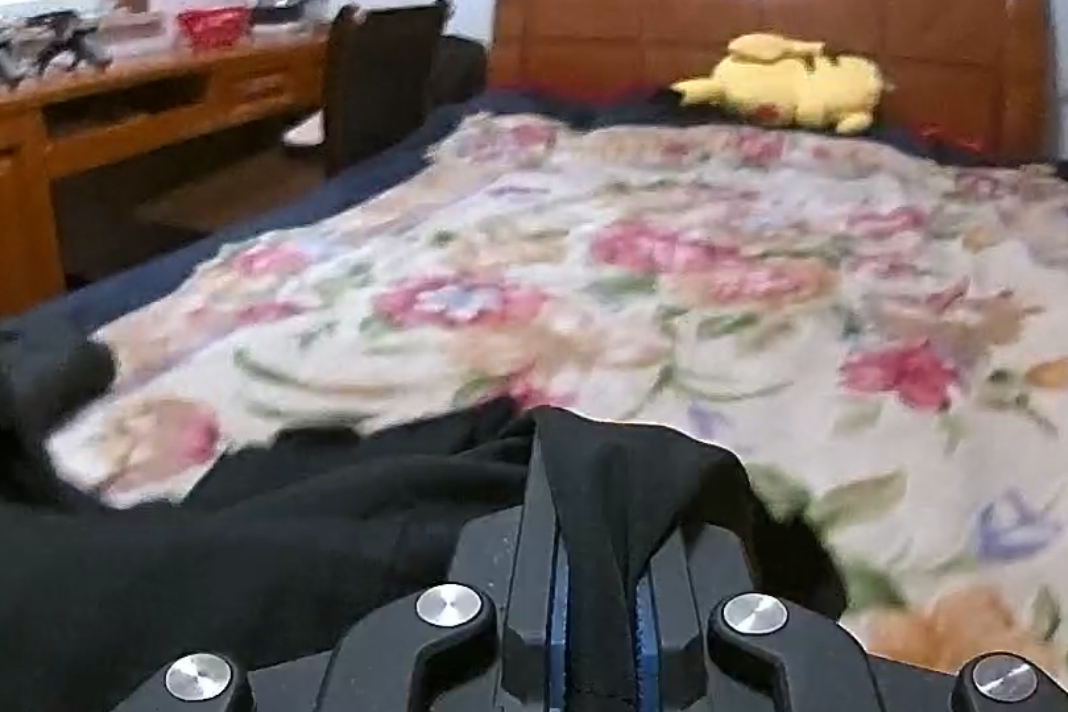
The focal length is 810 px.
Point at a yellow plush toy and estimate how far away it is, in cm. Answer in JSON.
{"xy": [771, 79], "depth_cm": 183.1}
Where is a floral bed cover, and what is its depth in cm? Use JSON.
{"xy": [1021, 443], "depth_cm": 65.5}
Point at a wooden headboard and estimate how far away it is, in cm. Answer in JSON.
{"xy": [596, 8], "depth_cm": 214.3}
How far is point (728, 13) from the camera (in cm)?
204.1
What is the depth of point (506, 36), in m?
2.22
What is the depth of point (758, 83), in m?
1.83
